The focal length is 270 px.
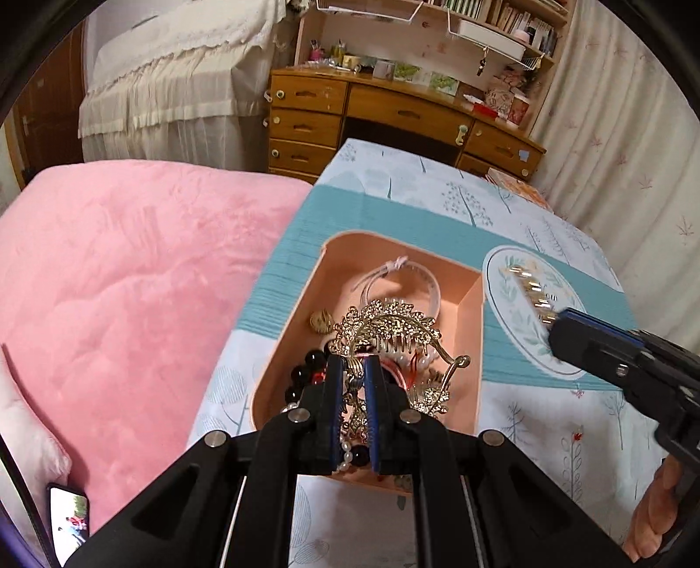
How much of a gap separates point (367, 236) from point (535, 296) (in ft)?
0.769

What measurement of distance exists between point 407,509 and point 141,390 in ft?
1.074

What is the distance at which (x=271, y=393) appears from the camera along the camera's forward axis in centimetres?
14.8

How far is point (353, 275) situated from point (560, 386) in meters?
0.248

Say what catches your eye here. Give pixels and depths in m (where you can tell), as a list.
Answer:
- small gold pendant [322, 322]: 0.208 m
- pink blanket [131, 284]: 0.339 m
- gold filigree hair comb [394, 326]: 0.138 m
- phone [70, 516]
- wooden desk [394, 114]: 0.864 m
- pink open box [477, 306]: 0.195 m

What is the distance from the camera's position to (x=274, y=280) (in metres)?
0.234

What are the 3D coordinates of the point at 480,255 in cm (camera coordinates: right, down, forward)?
(16.5, -5.1, 30.4)

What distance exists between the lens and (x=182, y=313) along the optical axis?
33.1cm

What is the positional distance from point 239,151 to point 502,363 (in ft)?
4.094

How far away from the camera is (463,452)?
66 mm

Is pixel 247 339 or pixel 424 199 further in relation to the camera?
pixel 424 199

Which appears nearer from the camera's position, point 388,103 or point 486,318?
point 486,318

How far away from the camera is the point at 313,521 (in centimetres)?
12.3

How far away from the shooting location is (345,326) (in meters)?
0.132

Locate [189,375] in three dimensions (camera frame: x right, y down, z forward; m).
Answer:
(-0.198, 0.099, 0.283)

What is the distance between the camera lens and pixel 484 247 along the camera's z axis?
1.039ft

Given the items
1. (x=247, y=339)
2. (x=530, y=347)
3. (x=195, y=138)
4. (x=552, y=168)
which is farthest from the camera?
(x=195, y=138)

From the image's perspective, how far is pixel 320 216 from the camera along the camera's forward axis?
297 mm
